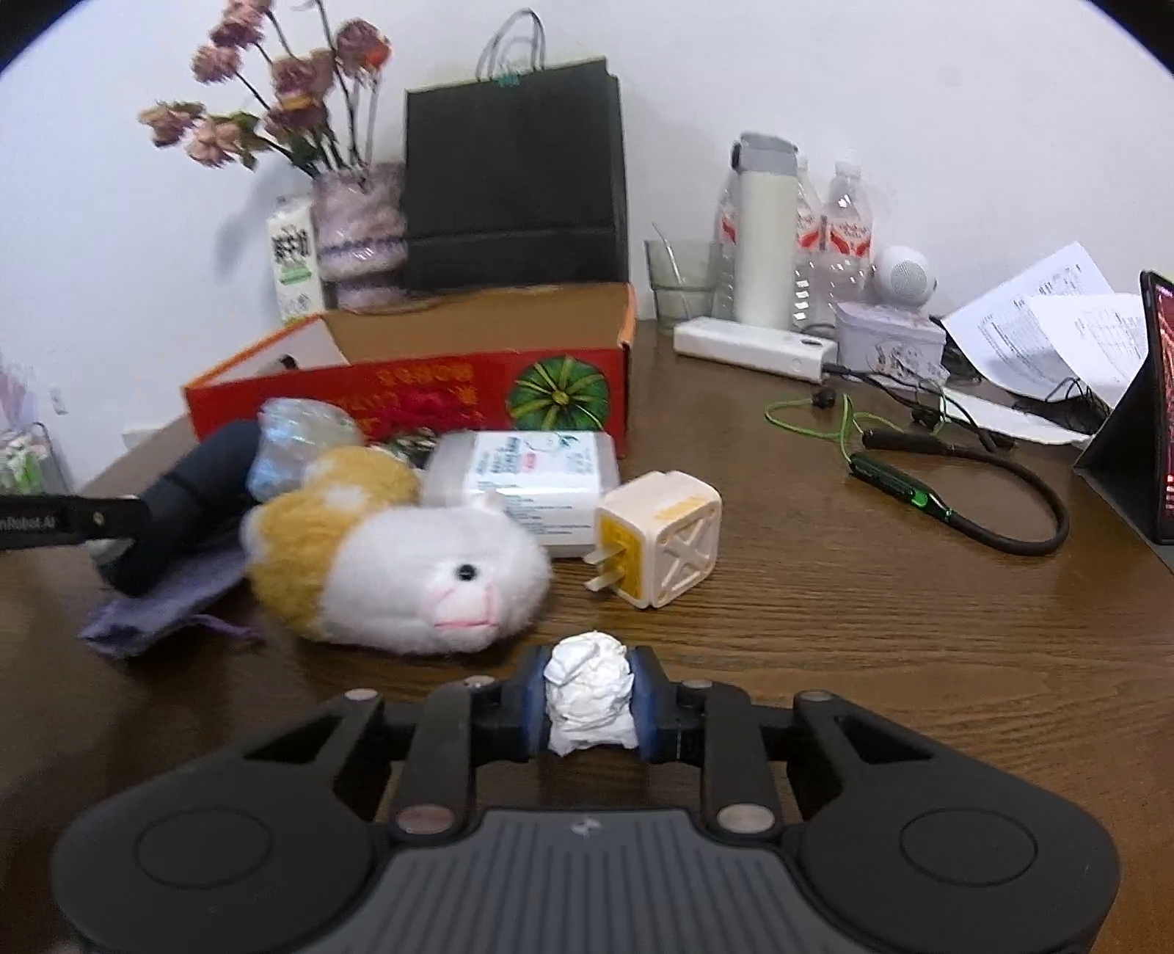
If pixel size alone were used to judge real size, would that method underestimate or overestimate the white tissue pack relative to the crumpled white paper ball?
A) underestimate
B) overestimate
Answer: A) underestimate
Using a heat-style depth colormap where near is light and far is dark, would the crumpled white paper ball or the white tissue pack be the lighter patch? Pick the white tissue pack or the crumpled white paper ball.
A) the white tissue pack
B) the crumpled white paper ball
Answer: B) the crumpled white paper ball
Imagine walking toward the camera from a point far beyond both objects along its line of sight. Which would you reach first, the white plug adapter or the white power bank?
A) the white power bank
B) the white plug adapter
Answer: A) the white power bank
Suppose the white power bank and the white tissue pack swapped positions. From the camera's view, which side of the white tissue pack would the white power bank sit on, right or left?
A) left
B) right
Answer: A) left
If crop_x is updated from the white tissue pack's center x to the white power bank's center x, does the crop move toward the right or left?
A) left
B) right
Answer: B) right
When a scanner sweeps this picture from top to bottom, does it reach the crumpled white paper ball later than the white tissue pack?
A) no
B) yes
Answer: B) yes
